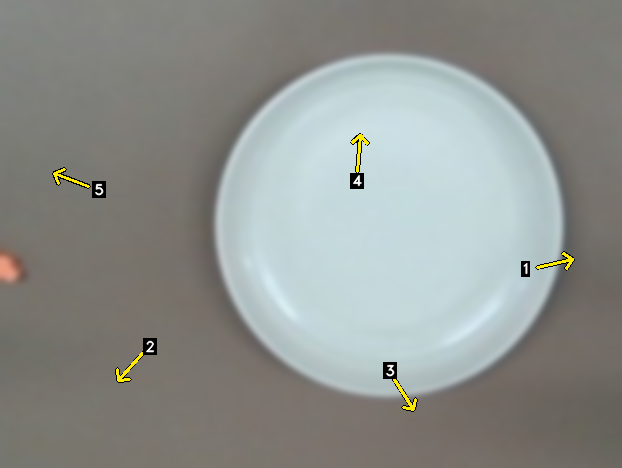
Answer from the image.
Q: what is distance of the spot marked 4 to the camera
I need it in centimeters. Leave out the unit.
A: 49.7
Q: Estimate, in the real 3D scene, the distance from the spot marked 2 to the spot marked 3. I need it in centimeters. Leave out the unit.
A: 18.8
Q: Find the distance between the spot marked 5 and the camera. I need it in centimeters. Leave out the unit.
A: 52.5
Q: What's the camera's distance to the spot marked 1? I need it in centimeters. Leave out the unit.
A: 50.3
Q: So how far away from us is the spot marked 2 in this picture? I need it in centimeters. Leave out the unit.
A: 54.8
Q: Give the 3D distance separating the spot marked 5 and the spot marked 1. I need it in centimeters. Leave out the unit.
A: 31.5
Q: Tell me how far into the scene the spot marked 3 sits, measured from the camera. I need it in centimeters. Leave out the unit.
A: 53.1
